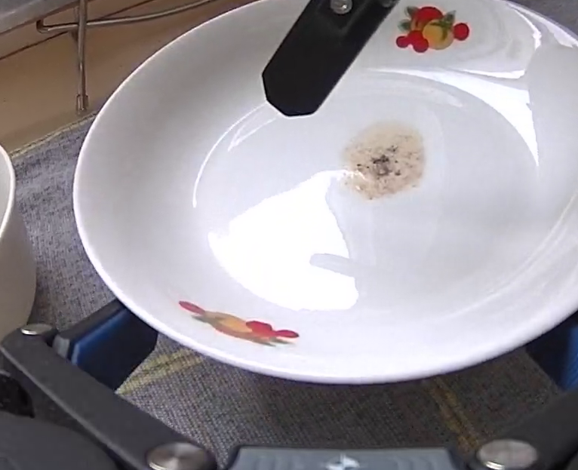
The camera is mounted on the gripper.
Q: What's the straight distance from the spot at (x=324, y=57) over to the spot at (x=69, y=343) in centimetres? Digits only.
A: 9.0
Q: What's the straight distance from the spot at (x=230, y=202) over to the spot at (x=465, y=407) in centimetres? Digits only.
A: 9.6
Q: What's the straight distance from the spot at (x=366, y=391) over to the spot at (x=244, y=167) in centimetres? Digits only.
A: 8.2
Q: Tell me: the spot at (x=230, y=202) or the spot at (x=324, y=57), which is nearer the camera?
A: spot at (x=324, y=57)
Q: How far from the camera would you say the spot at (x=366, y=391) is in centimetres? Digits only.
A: 16.9
